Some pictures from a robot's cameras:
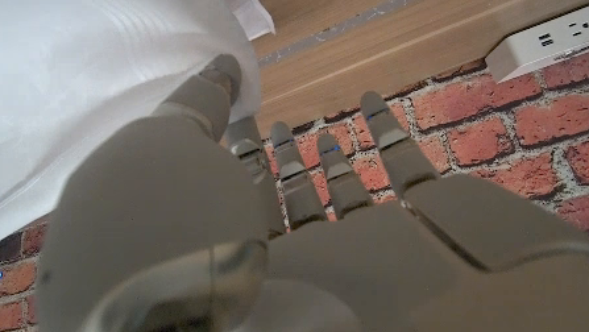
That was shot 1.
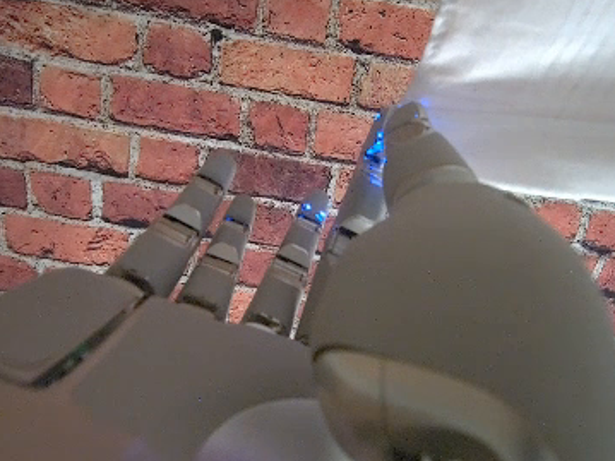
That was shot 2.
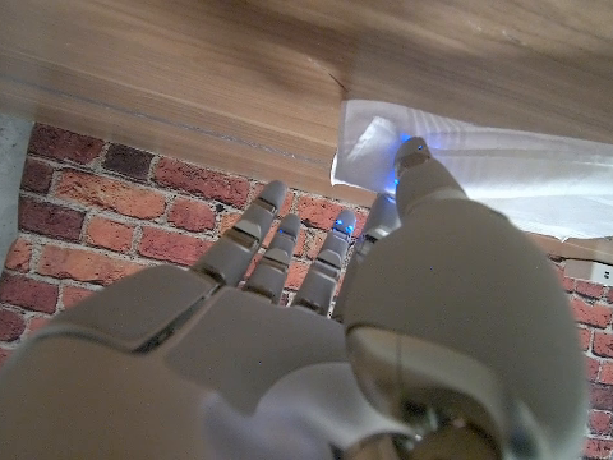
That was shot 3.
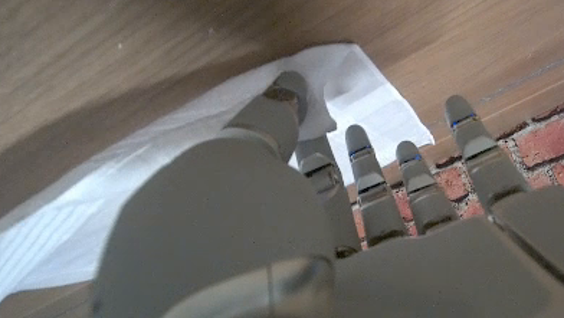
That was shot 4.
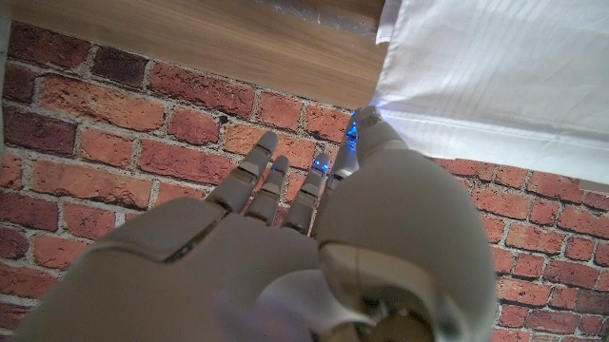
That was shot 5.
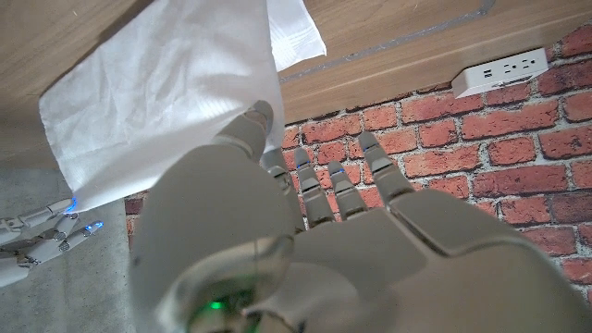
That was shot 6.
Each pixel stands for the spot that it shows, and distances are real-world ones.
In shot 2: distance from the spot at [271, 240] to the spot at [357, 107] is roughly 224 mm
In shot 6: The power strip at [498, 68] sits 443 mm from the camera.
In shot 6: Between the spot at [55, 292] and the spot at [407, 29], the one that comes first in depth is the spot at [407, 29].
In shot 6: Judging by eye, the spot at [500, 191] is 513 mm from the camera.
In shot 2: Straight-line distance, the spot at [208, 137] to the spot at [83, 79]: 184 mm.
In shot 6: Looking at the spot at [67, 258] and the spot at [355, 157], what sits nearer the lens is the spot at [355, 157].
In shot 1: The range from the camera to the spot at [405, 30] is 318 mm.
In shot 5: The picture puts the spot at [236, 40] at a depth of 248 mm.
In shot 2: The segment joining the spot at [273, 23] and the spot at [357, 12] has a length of 114 mm.
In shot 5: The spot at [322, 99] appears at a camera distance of 414 mm.
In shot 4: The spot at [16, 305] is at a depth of 457 mm.
